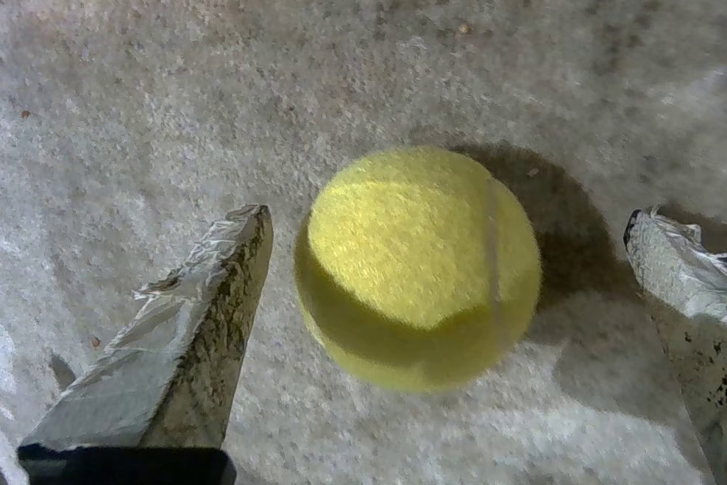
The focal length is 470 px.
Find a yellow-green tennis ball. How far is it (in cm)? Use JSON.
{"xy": [419, 268], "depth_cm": 10.6}
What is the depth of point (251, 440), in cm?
25.5
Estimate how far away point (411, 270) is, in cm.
10.7
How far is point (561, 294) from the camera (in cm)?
15.0
